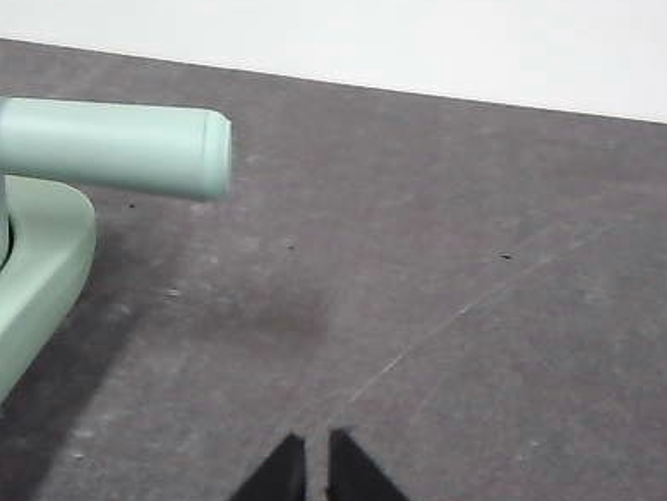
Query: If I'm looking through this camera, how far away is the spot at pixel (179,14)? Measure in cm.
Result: about 72.6 cm
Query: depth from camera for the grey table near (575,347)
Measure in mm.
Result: about 391 mm
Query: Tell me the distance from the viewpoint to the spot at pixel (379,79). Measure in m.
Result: about 0.733 m
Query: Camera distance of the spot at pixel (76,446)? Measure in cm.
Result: about 29.4 cm
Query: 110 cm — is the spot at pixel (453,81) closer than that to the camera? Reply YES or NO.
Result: YES
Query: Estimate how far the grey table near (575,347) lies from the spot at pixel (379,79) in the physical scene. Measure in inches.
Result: about 16.1 in
